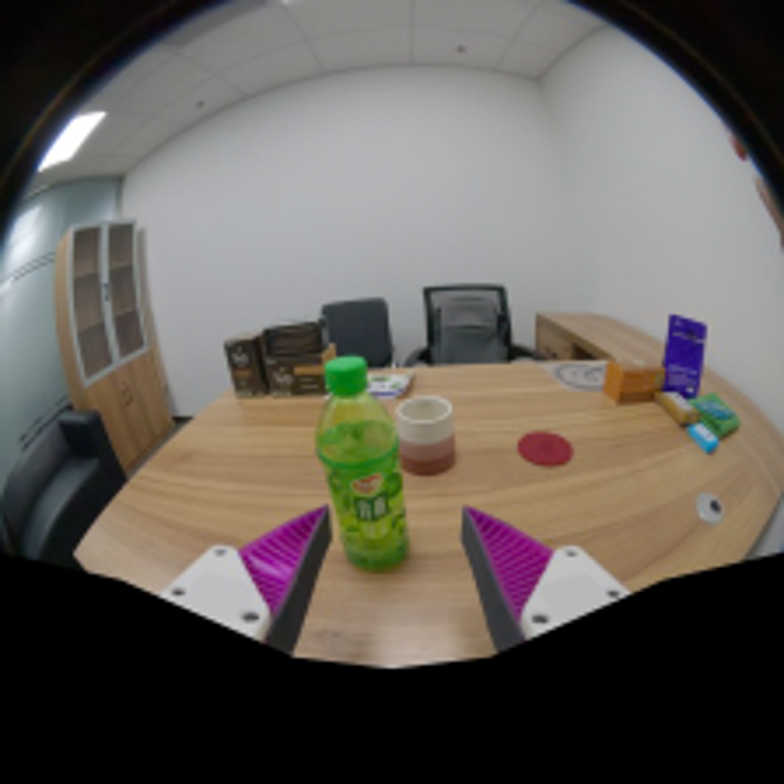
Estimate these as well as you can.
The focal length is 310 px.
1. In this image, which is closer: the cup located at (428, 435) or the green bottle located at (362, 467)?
green bottle
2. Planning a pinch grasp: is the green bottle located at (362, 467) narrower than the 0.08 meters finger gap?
Yes
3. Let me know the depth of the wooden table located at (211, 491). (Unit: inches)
14.4
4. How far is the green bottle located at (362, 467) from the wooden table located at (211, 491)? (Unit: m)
0.312
